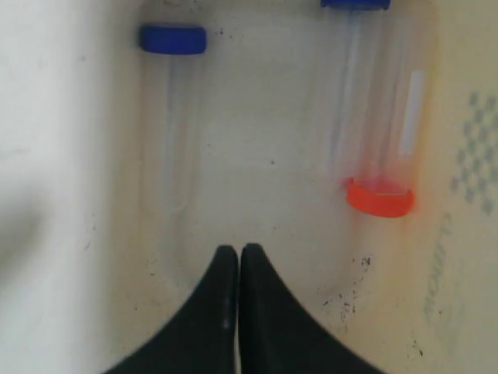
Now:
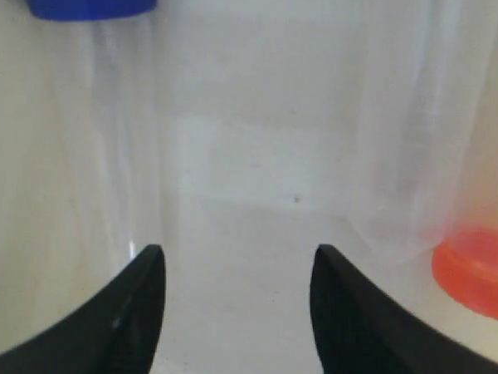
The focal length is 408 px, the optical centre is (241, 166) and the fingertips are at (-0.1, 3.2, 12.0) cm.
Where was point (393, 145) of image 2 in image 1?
[323, 123]
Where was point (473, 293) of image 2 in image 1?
[367, 204]
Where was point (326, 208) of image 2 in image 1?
[289, 166]
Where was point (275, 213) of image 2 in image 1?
[260, 171]
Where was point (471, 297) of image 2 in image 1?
[366, 207]
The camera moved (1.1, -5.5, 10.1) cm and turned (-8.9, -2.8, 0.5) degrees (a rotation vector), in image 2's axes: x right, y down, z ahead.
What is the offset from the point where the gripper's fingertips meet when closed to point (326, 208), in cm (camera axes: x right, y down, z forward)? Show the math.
Match in image 1: (289, 166)
Lens distortion: small
Corrected for the turn = (289, 166) rotated by (8.9, 2.8, -0.5) degrees = (310, 101)
Disparity in y = 101 − 208 = -107 px
Pixels from centre = 101 − 166 = -65 px
Depth = (focal length × move down − pixels from centre × move ahead) / disparity = (408 × (-5.5) − (-65) × 10.1) / (-107) = (-2244 − (-656.5)) / (-107) = -1587.5 / (-107) = 14.8 cm
Right of the camera = (x − centre x) × depth / focal length = (326 − 241) × 14.8 / 408 = 3.1 cm
Down from the camera = (y − centre y) × depth / focal length = (208 − 166) × 14.8 / 408 = 1.5 cm
From the fingertips = (right, down, depth) − fingertips = (3.1, 1.5, 14.8) − (-0.1, 3.2, 12.0) = (3.2, -1.7, 2.8) cm
Between the fingers? no
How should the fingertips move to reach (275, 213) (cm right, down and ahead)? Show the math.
Match in image 1: (260, 171)
Lens distortion: small
Corrected for the turn = (260, 171) rotated by (8.9, 2.8, -0.5) degrees = (280, 107)
Disparity in y = 107 − 213 = -106 px
Pixels from centre = 107 − 166 = -59 px
Depth = (focal length × move down − pixels from centre × move ahead) / disparity = (408 × (-5.5) − (-59) × 10.1) / (-106) = (-2244 − (-595.9)) / (-106) = -1648.1 / (-106) = 15.5 cm
Right of the camera = (x − centre x) × depth / focal length = (275 − 241) × 15.5 / 408 = 1.3 cm
Down from the camera = (y − centre y) × depth / focal length = (213 − 166) × 15.5 / 408 = 1.8 cm
From the fingertips = (right, down, depth) − fingertips = (1.3, 1.8, 15.5) − (-0.1, 3.2, 12.0) = (1.4, -1.4, 3.5) cm
Between the fingers? no
